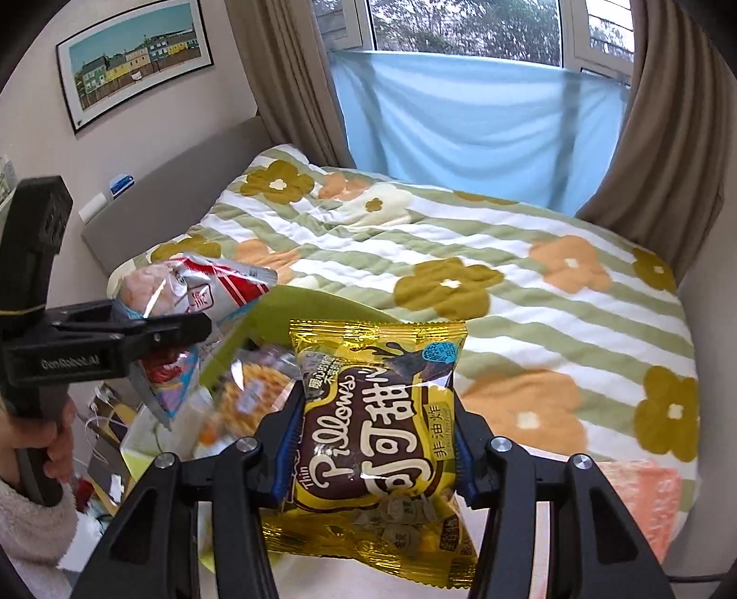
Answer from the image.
The distance from the camera to the spot at pixel <536, 336> is 59.3 cm.
The distance from the camera to the spot at pixel <215, 191> is 122.5 cm.
The distance from the camera to the spot at pixel <460, 112> is 108.3 cm.
The distance from the camera to the spot at pixel <441, 407> is 9.8 cm.
The distance from the camera to the spot at pixel <425, 114> is 116.4 cm.
